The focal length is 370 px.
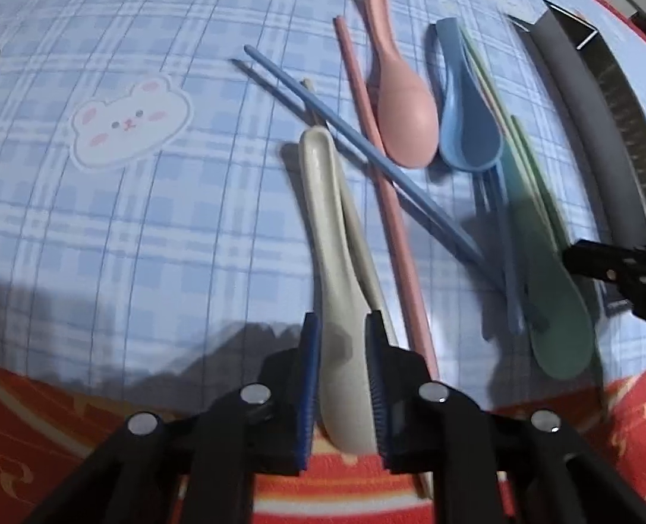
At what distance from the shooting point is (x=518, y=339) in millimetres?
179

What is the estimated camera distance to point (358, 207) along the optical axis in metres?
0.175

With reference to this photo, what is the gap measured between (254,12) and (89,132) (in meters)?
0.128

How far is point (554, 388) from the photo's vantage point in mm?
178

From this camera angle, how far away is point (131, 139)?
0.513ft

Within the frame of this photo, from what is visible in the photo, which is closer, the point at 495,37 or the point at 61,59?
the point at 61,59

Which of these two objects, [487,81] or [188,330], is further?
[487,81]

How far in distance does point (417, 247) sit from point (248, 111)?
111 mm

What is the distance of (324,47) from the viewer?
0.642ft

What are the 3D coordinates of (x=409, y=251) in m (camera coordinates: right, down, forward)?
(0.042, -0.005, 0.172)

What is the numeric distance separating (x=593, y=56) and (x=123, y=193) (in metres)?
0.443

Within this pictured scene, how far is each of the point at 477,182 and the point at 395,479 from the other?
0.549 ft

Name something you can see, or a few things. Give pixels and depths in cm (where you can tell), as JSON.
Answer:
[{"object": "pink chopstick", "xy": [384, 186], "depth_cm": 17.8}, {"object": "pink spoon", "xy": [402, 104], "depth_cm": 18.0}, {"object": "cream spoon", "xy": [328, 234], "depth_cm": 16.1}, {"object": "red mat", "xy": [45, 447]}]

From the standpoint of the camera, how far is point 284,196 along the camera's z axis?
168 mm

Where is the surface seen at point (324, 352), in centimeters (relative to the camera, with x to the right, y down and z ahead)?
(0.1, 3.7, 14.5)

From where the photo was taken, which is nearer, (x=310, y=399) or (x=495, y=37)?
(x=310, y=399)

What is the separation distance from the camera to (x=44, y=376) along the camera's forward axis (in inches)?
4.82

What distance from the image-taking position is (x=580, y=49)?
0.280 meters
